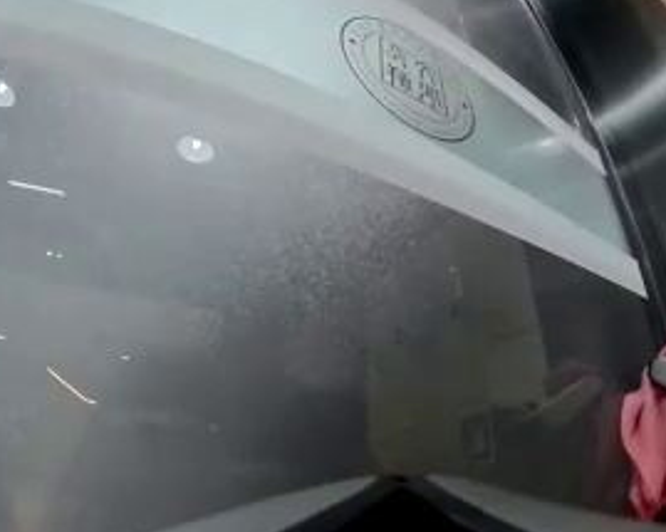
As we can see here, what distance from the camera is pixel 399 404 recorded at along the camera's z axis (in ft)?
0.50

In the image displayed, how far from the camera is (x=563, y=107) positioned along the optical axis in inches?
17.64

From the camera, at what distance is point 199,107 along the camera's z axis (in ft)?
0.53

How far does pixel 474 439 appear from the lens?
0.16 m

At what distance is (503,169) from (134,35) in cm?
26.2

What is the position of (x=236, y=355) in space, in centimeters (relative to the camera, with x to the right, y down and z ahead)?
(-3.4, 3.1, 12.8)

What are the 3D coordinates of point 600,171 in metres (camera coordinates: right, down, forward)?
(0.358, -0.136, 0.427)

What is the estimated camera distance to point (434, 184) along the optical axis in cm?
22.1

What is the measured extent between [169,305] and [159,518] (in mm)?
68

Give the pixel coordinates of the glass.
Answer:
(144, 290)

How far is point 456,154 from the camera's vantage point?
24.9 cm

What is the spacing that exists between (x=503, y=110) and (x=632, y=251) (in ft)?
0.82

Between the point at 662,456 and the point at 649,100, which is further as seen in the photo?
the point at 649,100

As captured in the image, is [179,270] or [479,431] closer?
[179,270]

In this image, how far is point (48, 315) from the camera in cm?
10.4

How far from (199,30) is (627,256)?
0.47m

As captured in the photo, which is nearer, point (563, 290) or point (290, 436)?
point (290, 436)

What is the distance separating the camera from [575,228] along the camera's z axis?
12.21 inches
